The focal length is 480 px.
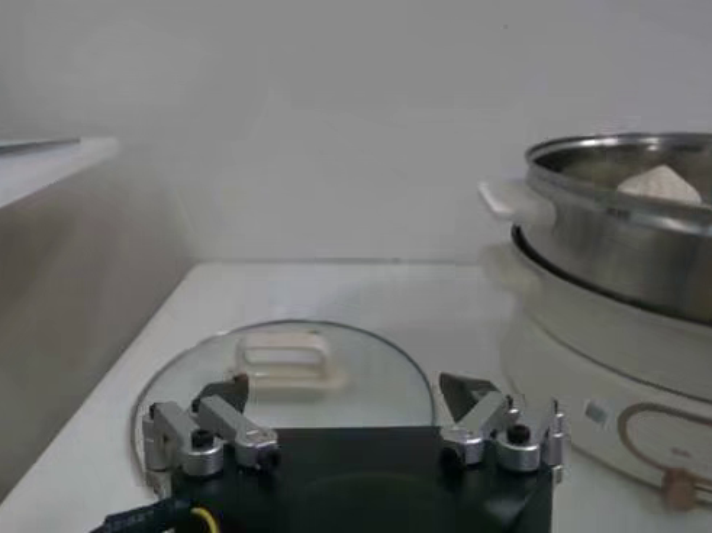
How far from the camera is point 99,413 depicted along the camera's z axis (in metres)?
0.437

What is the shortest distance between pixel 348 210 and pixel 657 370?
1.559ft

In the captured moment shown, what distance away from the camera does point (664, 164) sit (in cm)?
50.3

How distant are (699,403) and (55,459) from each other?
0.490 meters

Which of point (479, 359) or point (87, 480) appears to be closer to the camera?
point (87, 480)

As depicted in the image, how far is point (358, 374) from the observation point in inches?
19.36

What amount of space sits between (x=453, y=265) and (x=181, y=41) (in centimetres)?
50.4

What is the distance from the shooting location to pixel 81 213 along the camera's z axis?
2.406 feet

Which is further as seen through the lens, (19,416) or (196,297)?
(19,416)

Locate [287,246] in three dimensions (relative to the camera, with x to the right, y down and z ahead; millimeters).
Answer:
(-110, -31, 753)

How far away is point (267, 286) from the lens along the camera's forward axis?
2.244 feet

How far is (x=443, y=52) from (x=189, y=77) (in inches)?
13.66

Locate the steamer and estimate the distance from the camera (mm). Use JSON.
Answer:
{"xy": [664, 217], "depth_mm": 297}

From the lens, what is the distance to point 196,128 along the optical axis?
67.9 centimetres

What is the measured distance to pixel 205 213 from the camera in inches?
28.80

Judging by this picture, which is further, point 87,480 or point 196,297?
point 196,297

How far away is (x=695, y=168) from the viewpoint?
501mm

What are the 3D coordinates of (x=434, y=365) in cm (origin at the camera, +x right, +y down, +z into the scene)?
(8.2, 10.5, 51.1)

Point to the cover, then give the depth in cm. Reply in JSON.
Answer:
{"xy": [289, 380], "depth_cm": 43.7}
